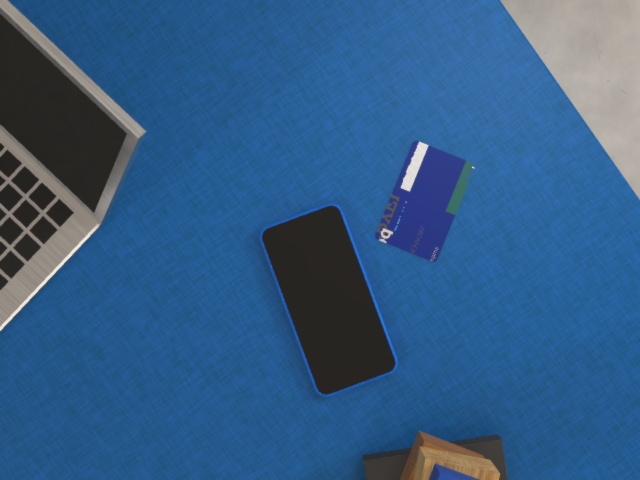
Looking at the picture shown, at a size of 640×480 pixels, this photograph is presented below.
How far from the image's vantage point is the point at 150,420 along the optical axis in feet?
3.473

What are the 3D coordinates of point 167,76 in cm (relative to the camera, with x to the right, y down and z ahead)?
(-12.3, -13.2, 105.6)

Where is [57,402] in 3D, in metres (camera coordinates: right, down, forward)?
(-0.212, 0.132, 1.058)

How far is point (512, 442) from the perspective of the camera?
3.473ft

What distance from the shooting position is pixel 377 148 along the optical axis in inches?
41.58

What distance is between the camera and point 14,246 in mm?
1044

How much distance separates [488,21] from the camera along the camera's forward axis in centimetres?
105.5

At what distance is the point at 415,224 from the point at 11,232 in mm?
324

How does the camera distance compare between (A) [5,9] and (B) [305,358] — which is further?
(B) [305,358]

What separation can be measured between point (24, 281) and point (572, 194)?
0.446 metres

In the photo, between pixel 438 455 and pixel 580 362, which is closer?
pixel 438 455

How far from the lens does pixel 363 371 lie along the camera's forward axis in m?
1.050

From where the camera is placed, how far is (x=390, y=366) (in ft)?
3.444

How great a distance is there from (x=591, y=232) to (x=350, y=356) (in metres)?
0.219

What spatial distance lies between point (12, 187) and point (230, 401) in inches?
9.64

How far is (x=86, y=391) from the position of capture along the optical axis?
3.472 feet
